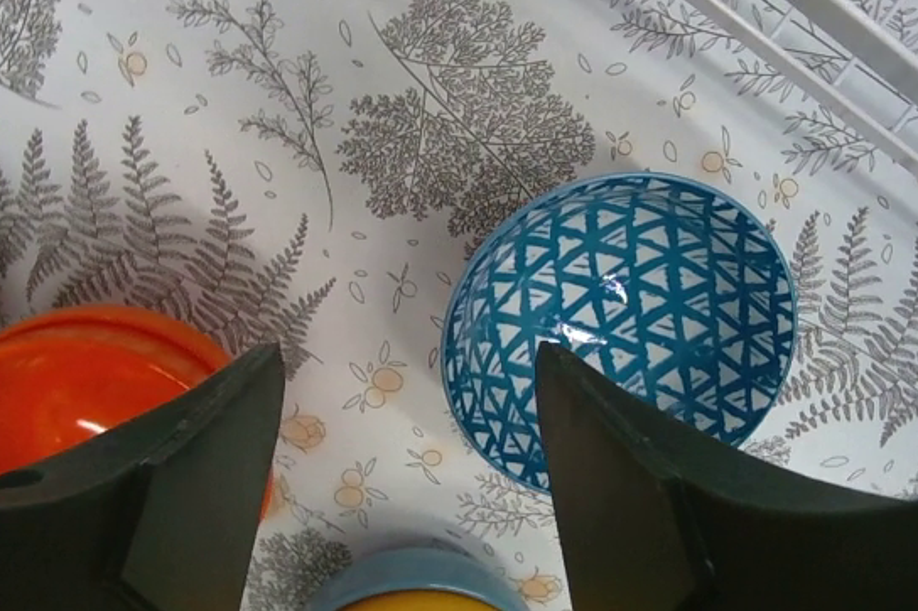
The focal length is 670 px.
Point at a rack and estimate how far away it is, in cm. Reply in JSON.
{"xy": [913, 76], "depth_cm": 14.8}
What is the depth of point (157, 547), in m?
0.077
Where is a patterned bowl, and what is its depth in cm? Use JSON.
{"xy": [640, 270], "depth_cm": 25.6}
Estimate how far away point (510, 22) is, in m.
0.238
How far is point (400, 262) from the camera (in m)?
0.265
